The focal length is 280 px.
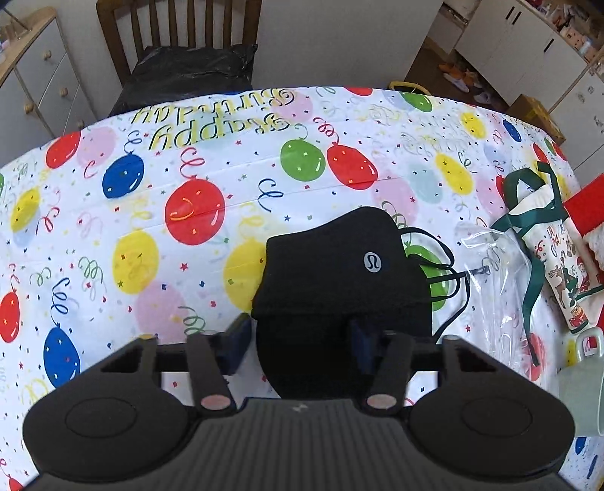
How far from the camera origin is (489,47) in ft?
4.498

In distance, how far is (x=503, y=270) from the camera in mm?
215

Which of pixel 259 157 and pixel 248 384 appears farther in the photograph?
pixel 259 157

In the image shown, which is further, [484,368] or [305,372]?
[305,372]

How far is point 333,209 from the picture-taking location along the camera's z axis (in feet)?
0.672

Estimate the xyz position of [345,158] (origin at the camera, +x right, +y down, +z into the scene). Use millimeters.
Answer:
(38, -77, 224)

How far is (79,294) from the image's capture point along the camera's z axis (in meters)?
0.153

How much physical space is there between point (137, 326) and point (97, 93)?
3.101 feet

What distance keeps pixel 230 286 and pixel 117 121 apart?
19.8 centimetres

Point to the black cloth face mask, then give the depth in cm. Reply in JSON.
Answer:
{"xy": [339, 264], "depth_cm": 16.7}

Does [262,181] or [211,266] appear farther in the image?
[262,181]

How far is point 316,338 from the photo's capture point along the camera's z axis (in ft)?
0.503

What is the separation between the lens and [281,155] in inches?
8.41

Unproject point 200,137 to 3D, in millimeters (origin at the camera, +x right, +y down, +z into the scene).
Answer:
(-81, -94, 210)

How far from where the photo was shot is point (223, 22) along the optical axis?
22.80 inches

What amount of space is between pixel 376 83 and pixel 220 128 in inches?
45.05

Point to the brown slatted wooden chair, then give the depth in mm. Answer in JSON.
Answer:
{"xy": [172, 24], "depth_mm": 547}

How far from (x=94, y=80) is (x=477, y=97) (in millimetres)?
2452

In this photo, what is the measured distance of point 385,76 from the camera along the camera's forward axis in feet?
3.383
